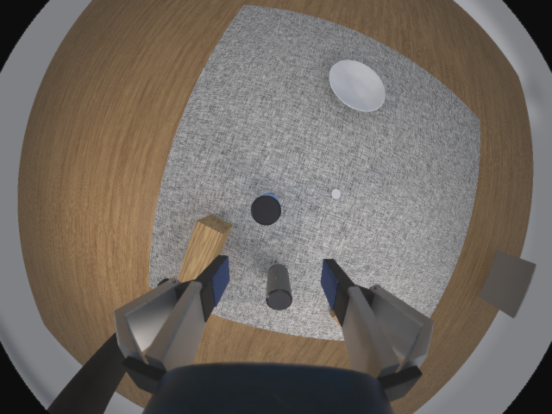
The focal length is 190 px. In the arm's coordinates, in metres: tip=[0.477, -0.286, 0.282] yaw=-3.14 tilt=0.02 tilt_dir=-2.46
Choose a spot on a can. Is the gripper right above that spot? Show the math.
Can: at (266, 209)
Spot straight below the gripper: (274, 215)
Offset right in the image ~ -0.016 m
Offset up in the image ~ 0.030 m
Image right, in the arm's axes = (cos(yaw), sin(yaw)) = (cos(-3.14), sin(-3.14)) = (-1.000, -0.002)
Image up, in the arm's axes = (-sin(yaw), cos(yaw)) = (0.002, -1.000)
Move = offset right * image right + offset up * image up = -0.016 * (-1.000, -0.002) + 0.030 * (0.002, -1.000) = (0.016, -0.030) m
Goal = tip + move = (0.477, -0.286) + (0.016, -0.030) = (0.493, -0.316) m
Length of the move = sqrt(0.016**2 + (-0.030)**2) = 0.034 m
Lined up (within 0.02 m)? 0.034 >= 0.02, so no
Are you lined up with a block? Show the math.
Block: at (203, 246)
Spot straight below the gripper: (274, 215)
Offset right in the image ~ -0.147 m
Offset up in the image ~ -0.057 m
Image right, in the arm's axes = (cos(yaw), sin(yaw)) = (cos(-3.14), sin(-3.14)) = (-1.000, -0.002)
Image up, in the arm's axes = (-sin(yaw), cos(yaw)) = (0.002, -1.000)
Move = offset right * image right + offset up * image up = -0.147 * (-1.000, -0.002) + (-0.057) * (0.002, -1.000) = (0.147, 0.057) m
Goal = tip + move = (0.477, -0.286) + (0.147, 0.057) = (0.624, -0.229) m
Length of the move = sqrt(0.147**2 + 0.057**2) = 0.158 m
Lined up (within 0.02 m)? 0.158 >= 0.02, so no
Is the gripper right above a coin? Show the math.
Coin: at (335, 193)
Spot straight below the gripper: (274, 215)
Offset right in the image ~ 0.149 m
Offset up in the image ~ 0.058 m
Image right, in the arm's axes = (cos(yaw), sin(yaw)) = (cos(-3.14), sin(-3.14)) = (-1.000, -0.002)
Image up, in the arm's axes = (-sin(yaw), cos(yaw)) = (0.002, -1.000)
Move = offset right * image right + offset up * image up = 0.149 * (-1.000, -0.002) + 0.058 * (0.002, -1.000) = (-0.149, -0.058) m
Goal = tip + move = (0.477, -0.286) + (-0.149, -0.058) = (0.328, -0.344) m
Length of the move = sqrt((-0.149)**2 + (-0.058)**2) = 0.160 m
Lined up (within 0.02 m)? 0.160 >= 0.02, so no
